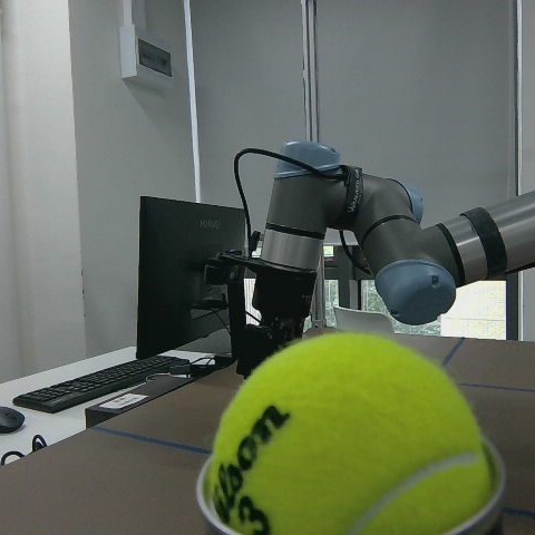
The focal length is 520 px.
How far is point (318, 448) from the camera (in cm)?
14.4
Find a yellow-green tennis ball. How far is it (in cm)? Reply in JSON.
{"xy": [348, 435], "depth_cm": 14.3}
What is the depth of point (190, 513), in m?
0.51
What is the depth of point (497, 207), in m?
0.54
